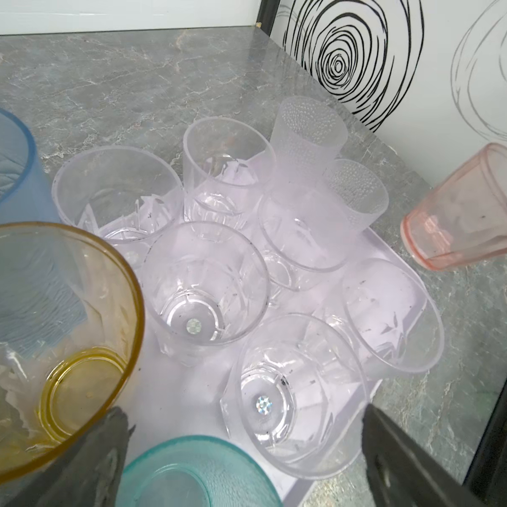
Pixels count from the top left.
**Question:** I'm teleoperating. How do I nudge the gripper in its own frame to get to the short pink tumbler at x=466, y=226, in mm? A rough figure will do. Positive means left and down and forward.
**Answer:** -170, -11, 139

